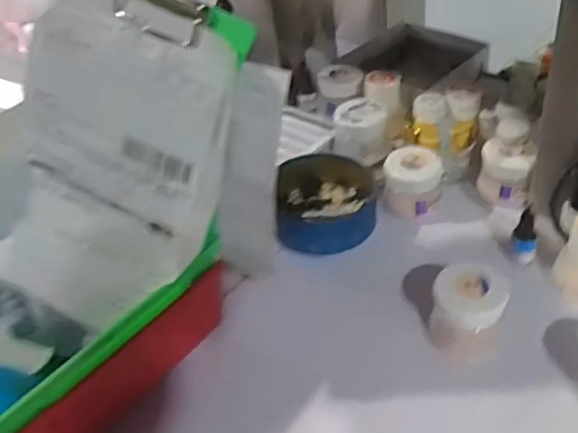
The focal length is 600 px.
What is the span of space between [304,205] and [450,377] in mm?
213

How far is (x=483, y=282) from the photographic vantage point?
392 mm

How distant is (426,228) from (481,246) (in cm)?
5.1

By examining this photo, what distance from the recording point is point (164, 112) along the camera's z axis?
1.228ft

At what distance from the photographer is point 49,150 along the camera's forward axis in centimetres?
43.0

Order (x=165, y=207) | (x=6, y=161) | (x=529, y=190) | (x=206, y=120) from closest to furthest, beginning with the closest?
(x=206, y=120)
(x=165, y=207)
(x=6, y=161)
(x=529, y=190)

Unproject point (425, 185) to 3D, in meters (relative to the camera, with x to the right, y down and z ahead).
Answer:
(0.121, -0.027, 0.510)

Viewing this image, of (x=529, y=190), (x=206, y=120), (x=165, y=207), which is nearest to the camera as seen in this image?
(x=206, y=120)

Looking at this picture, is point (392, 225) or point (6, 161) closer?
point (6, 161)

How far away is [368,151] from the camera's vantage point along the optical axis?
0.561 meters

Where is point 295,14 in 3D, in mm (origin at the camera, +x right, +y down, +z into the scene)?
(10, -220, 648)

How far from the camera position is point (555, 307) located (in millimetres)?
429

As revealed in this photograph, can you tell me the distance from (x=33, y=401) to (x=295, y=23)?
460 millimetres

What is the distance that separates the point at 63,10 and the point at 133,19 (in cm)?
4.9

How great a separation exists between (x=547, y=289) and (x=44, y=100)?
1.247 feet

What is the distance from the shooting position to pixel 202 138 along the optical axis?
0.364 meters

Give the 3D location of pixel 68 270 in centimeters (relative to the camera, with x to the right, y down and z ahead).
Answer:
(-13.6, 3.3, 42.2)

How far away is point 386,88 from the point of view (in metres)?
0.606

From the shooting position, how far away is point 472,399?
1.266ft

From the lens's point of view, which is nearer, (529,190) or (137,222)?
(137,222)

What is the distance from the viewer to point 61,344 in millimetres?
408

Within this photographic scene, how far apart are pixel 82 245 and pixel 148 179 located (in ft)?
0.215

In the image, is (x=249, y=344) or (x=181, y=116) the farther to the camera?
(x=249, y=344)
